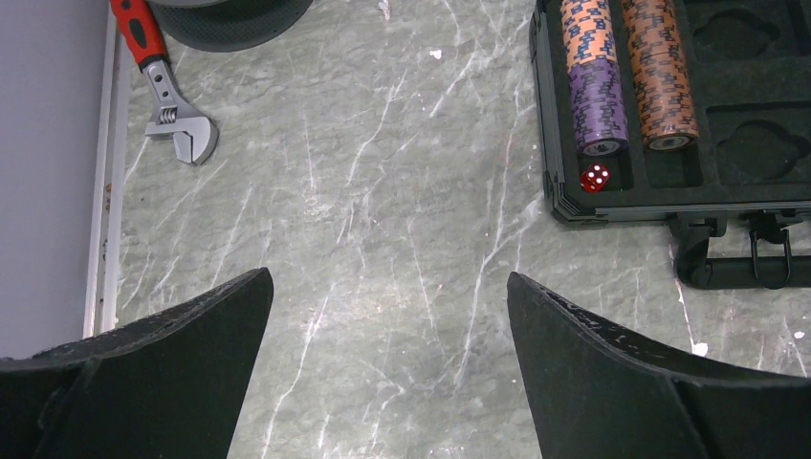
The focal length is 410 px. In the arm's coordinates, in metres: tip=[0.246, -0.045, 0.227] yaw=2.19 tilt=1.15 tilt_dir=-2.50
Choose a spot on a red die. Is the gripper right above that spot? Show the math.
Red die: pixel (595, 176)
Going straight down, the gripper lands at: (410, 316)
Offset right in the image ≈ 0.149 m
Offset up in the image ≈ 0.107 m
Image right, in the arm's axes = (cos(yaw), sin(yaw)) = (cos(2.19), sin(2.19)) = (-0.580, 0.814)
Image up, in the arm's axes = (-sin(yaw), cos(yaw)) = (-0.814, -0.580)
Move = offset right × image right + offset up × image up = 0.149 × (-0.580, 0.814) + 0.107 × (-0.814, -0.580) = (-0.174, 0.059) m
Goal = tip + move = (0.246, -0.045) + (-0.174, 0.059) = (0.072, 0.014) m
Length of the move = √((-0.174)² + 0.059²) = 0.184 m
Lined up (within 0.02 m)? 0.184 ≥ 0.02, so no
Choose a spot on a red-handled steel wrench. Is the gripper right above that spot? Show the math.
Red-handled steel wrench: pixel (178, 121)
Going straight down, the gripper lands at: (410, 316)
Offset right in the image ≈ -0.227 m
Offset up in the image ≈ 0.184 m
Image right, in the arm's axes = (cos(yaw), sin(yaw)) = (cos(2.19), sin(2.19)) = (-0.580, 0.814)
Image up, in the arm's axes = (-sin(yaw), cos(yaw)) = (-0.814, -0.580)
Move = offset right × image right + offset up × image up = -0.227 × (-0.580, 0.814) + 0.184 × (-0.814, -0.580) = (-0.018, -0.291) m
Goal = tip + move = (0.246, -0.045) + (-0.018, -0.291) = (0.228, -0.336) m
Length of the move = √((-0.018)² + (-0.291)²) = 0.292 m
Lined up (within 0.02 m)? 0.292 ≥ 0.02, so no
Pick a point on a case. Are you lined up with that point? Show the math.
Case: pixel (738, 177)
Going straight down, the gripper lands at: (410, 316)
Offset right in the image ≈ 0.261 m
Offset up in the image ≈ 0.106 m
Image right, in the arm's axes = (cos(yaw), sin(yaw)) = (cos(2.19), sin(2.19)) = (-0.580, 0.814)
Image up, in the arm's axes = (-sin(yaw), cos(yaw)) = (-0.814, -0.580)
Move = offset right × image right + offset up × image up = 0.261 × (-0.580, 0.814) + 0.106 × (-0.814, -0.580) = (-0.238, 0.151) m
Goal = tip + move = (0.246, -0.045) + (-0.238, 0.151) = (0.008, 0.106) m
Length of the move = √((-0.238)² + 0.151²) = 0.282 m
Lined up (within 0.02 m)? 0.282 ≥ 0.02, so no
